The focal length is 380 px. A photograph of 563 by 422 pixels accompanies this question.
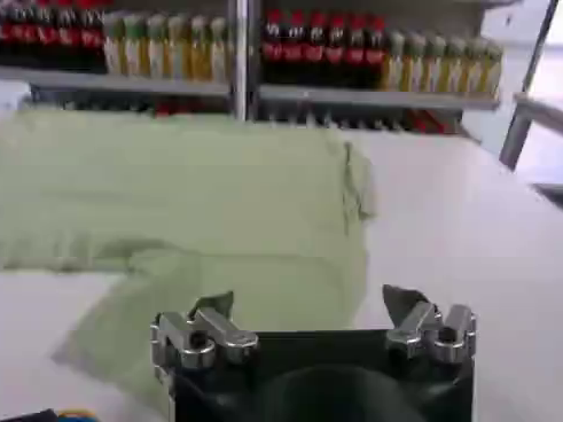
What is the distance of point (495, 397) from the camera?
0.664 ft

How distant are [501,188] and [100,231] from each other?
43.5 cm

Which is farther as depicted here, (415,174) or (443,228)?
(415,174)

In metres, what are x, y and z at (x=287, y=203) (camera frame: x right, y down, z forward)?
(0.006, -0.007, 0.385)

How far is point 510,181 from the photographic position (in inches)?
18.13

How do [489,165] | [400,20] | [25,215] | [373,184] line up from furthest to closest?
[400,20], [489,165], [373,184], [25,215]

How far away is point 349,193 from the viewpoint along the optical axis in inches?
16.11

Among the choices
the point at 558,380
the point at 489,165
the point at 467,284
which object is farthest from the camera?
the point at 489,165

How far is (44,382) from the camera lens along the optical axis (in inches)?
7.97

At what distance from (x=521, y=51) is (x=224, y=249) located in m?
2.056

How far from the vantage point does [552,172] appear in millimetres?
2232

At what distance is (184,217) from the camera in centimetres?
35.2

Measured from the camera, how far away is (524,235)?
353mm

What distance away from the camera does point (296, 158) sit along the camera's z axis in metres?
0.485

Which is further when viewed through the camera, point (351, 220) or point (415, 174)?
point (415, 174)

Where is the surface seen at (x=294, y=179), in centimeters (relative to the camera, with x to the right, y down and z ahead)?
(1.5, -3.6, 43.4)

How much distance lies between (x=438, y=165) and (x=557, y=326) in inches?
11.05

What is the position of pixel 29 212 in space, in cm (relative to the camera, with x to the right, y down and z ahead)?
(-22.6, 0.2, 35.0)

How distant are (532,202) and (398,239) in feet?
0.656

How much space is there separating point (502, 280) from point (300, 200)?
19.6 centimetres

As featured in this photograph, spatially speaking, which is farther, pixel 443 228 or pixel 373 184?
pixel 373 184

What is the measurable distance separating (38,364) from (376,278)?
0.732 feet

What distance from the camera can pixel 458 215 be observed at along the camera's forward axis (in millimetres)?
381
